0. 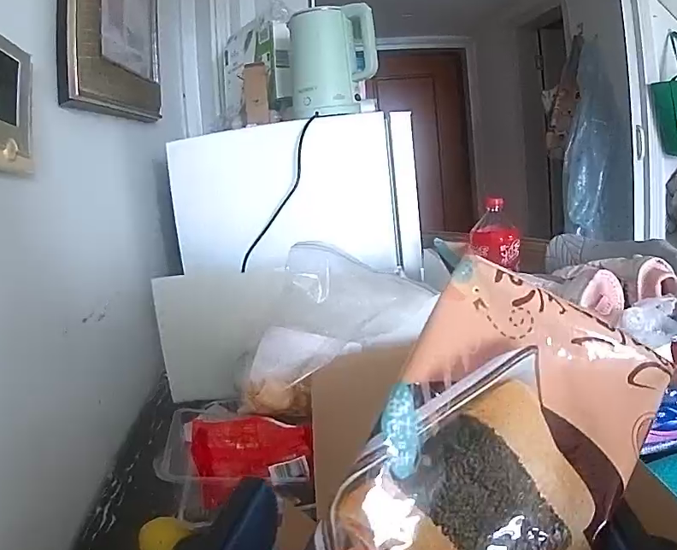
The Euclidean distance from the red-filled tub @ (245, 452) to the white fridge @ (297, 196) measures 62.9 centimeters.
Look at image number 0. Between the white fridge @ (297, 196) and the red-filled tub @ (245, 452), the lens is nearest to the red-filled tub.
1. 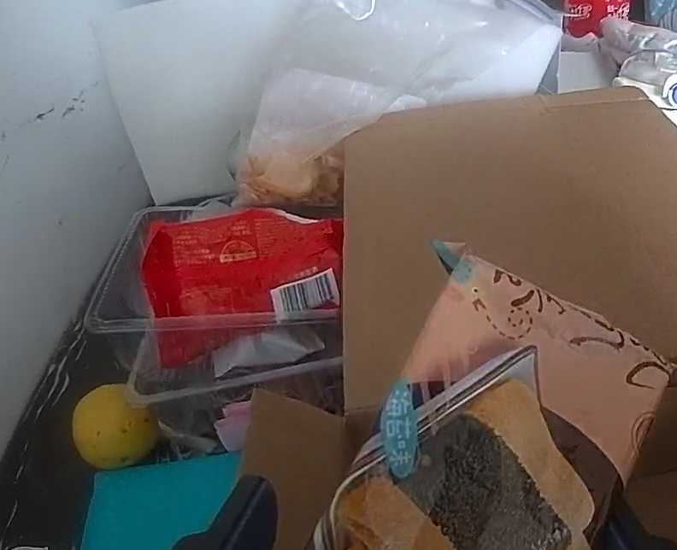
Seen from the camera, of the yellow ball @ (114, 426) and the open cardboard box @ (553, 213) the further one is the yellow ball.
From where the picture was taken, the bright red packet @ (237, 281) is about 32.0 centimeters away.
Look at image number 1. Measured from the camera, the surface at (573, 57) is 45.9 centimeters away.
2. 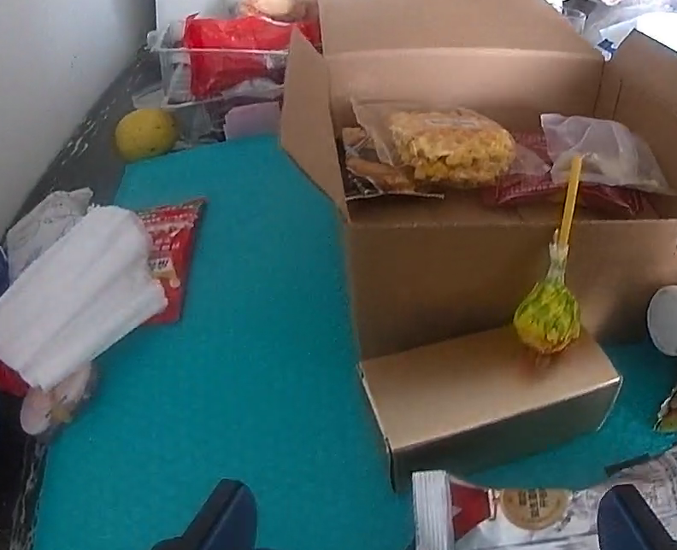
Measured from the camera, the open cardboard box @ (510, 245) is 19.1 centimeters away.
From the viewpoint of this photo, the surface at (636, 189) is 30.6 centimeters away.
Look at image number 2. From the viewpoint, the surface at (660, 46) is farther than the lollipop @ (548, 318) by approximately 13.1 centimeters.
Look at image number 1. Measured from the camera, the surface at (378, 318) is 21.8 centimeters away.
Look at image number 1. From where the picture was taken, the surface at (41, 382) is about 41.8 centimeters away.
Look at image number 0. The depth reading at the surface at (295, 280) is 54.2 centimeters.
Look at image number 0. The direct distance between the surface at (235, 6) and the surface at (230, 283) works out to 127.8 centimeters.
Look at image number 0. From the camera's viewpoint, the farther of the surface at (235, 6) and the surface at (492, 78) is the surface at (492, 78).
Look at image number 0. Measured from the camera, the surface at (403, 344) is 61.1 centimeters away.
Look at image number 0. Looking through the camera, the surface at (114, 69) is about 80.1 centimeters away.
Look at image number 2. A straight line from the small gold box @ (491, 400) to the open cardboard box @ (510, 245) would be 5.9 centimeters long.
